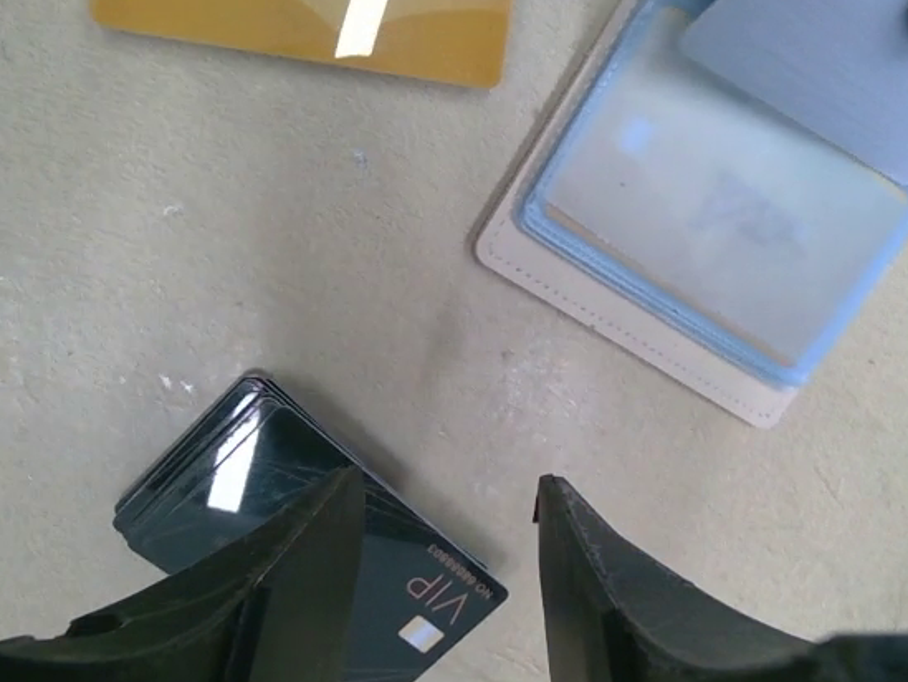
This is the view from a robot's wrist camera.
The black credit card @ (255, 452): left or right of the hand? Format: JSON
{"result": "left"}

tcp to the black credit card @ (255, 452) along the approach axis, how far
Measure in cm. Format: JSON
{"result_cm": 2.2}

